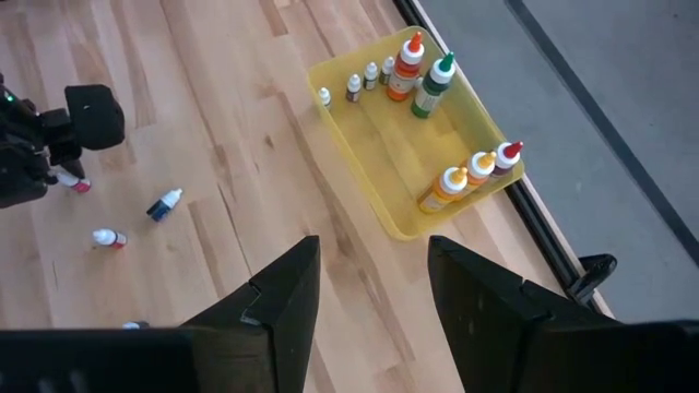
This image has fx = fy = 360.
**Question:** Which way would a fan aimed from the white cap at [355, 82] at the red cap at [513, 149] push the air, left or right as seen by the camera?
**Answer:** Right.

**Question:** Which side of the red cap at [513, 149] needs a block so the white cap at [355, 82] can't slide sideways into it, left or right, from the camera's view?
**Answer:** Left.

**Question:** In an image editor, if I drag the green cap at [445, 64] horizontally until it overlaps the gripper, which direction, left or right, do I drag?
**Answer:** Left.

